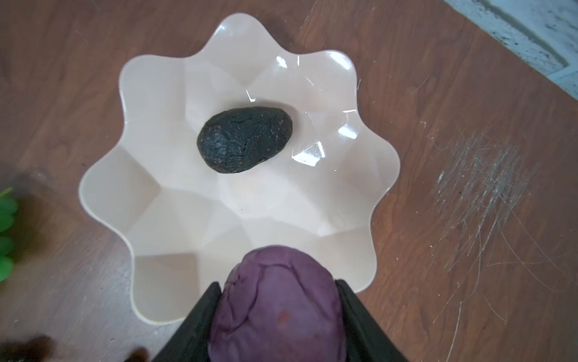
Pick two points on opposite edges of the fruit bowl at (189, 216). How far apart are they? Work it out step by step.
Actual size ≈ 23.3 cm
Edges: (115, 232), (363, 123)
Apparent size = √((363 - 115)² + (232 - 123)²) = 271 px
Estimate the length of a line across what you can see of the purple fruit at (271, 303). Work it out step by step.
Actual size ≈ 4.6 cm
Edges: (218, 303), (340, 303)
Apparent size = 340 - 218 = 122 px
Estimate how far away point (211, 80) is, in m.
0.196
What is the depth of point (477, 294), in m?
0.257
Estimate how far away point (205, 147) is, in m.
0.175
